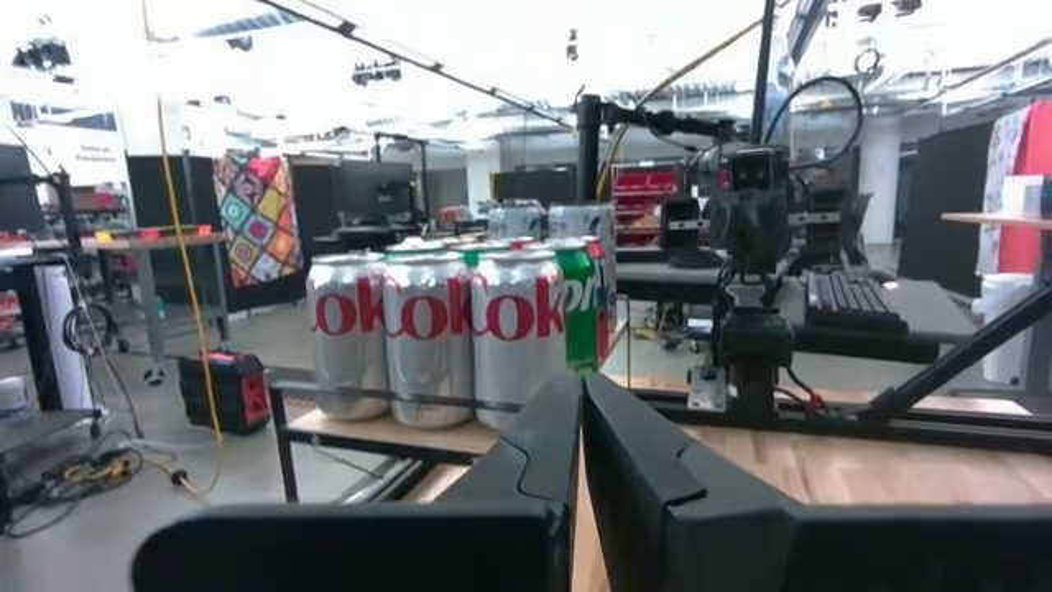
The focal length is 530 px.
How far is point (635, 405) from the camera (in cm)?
8.7
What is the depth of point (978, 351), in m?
0.600
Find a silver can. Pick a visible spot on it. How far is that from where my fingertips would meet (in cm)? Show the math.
Where the fingertips would meet: pixel (580, 394), depth ≈ 11.0 cm
Silver can: pixel (424, 280), depth ≈ 35.9 cm
Forward = object depth − fingertip depth = 35.9 − 11.0 = 24.9 cm
Right of the fingertips ≈ -8.1 cm
Down from the fingertips ≈ -3.3 cm
Total distance = √(forward² + right² + down²) = √(24.9² + (-8.1)² + (-3.3)²) = 26.4 cm
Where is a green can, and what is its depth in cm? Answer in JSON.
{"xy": [576, 262], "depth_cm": 41.9}
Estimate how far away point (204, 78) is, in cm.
454.6
